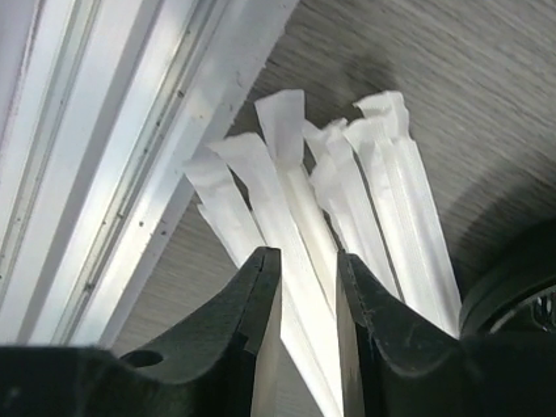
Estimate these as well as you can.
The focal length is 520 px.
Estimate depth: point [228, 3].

Approx. 145 mm.

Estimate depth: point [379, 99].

Approx. 152 mm.

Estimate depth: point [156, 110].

Approx. 169 mm.

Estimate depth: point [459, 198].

Approx. 176 mm.

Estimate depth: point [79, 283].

Approx. 219 mm.

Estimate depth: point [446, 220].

Approx. 183 mm.

